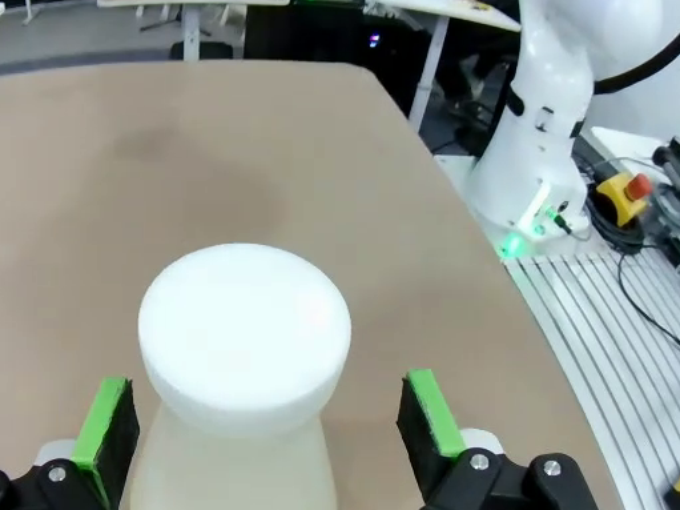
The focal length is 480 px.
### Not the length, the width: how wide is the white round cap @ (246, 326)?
0.048 meters

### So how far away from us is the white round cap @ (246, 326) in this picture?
0.108 meters

